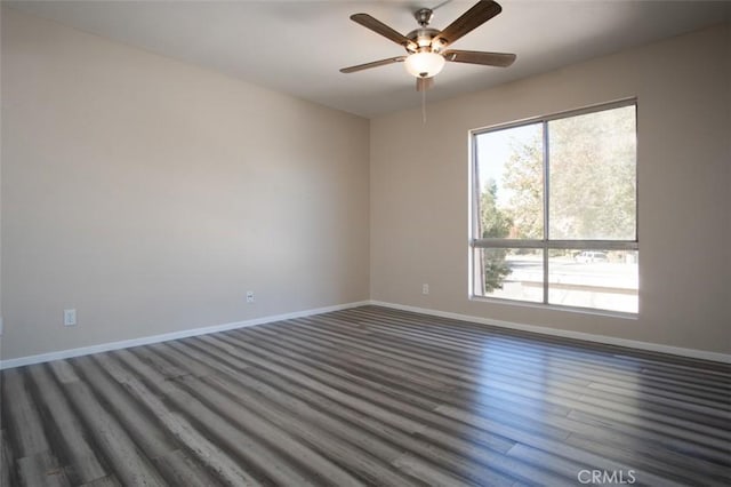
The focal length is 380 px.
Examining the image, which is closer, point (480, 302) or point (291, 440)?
point (291, 440)

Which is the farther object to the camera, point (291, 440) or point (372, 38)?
point (372, 38)

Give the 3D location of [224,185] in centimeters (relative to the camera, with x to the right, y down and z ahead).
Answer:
(-154, -63, 418)

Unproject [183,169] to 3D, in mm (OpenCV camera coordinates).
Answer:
(-1836, -742, 3857)

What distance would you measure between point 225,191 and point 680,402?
4.21 metres

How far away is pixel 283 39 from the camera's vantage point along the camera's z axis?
3385 mm

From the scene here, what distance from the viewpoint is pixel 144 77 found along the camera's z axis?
359cm

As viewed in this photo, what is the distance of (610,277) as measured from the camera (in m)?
3.76

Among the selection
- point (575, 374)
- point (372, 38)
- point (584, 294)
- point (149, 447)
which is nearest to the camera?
point (149, 447)

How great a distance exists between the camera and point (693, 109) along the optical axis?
3.25 meters

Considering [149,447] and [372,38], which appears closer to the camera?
[149,447]

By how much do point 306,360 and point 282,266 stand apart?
1801 millimetres

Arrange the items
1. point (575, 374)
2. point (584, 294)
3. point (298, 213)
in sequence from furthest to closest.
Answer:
point (298, 213)
point (584, 294)
point (575, 374)

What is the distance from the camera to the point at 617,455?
5.84 feet

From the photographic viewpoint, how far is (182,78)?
384 centimetres

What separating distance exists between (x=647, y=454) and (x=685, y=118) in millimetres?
2925

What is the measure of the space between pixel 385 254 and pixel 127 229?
3293mm

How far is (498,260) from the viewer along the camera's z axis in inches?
181

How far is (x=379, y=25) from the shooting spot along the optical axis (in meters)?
2.51

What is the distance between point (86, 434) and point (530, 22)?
13.4 feet

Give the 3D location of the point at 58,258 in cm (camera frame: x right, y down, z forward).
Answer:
(-252, 13, 314)

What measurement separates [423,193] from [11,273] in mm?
4245

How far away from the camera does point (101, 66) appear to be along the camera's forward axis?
335cm
